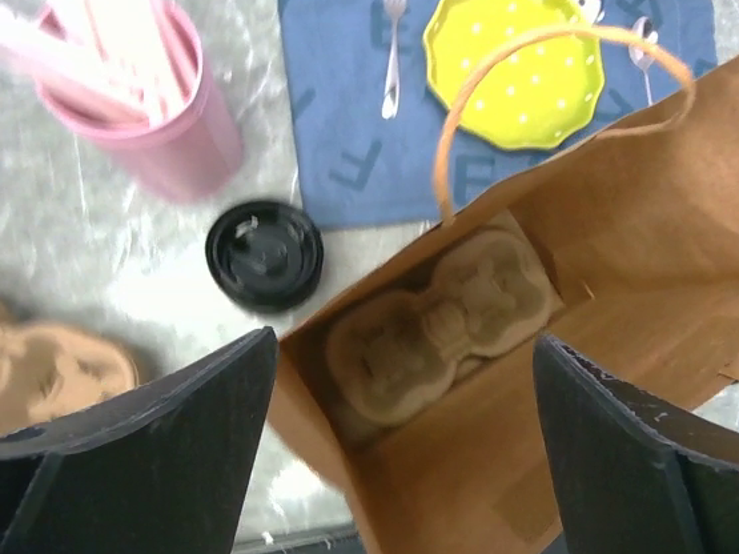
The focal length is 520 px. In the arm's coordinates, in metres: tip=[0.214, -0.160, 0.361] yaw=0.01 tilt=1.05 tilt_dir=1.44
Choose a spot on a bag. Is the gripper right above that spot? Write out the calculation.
Bag: pixel (685, 241)
Spot straight below the gripper: (336, 353)
Error right in the image ≈ 0.200 m
Error up in the image ≈ 0.069 m
Image right, in the arm's axes = (cos(yaw), sin(yaw)) = (cos(0.01), sin(0.01)) = (1.000, 0.010)
Image up, in the arm's axes = (-sin(yaw), cos(yaw)) = (-0.010, 1.000)
Move = error right × image right + error up × image up = 0.200 × (1.000, 0.010) + 0.069 × (-0.010, 1.000) = (0.199, 0.071) m
Target = tip + move = (0.214, -0.160) + (0.199, 0.071) = (0.413, -0.089) m
Length of the move = √(0.199² + 0.071²) = 0.211 m
Lined up (within 0.02 m)? 0.211 ≥ 0.02, so no
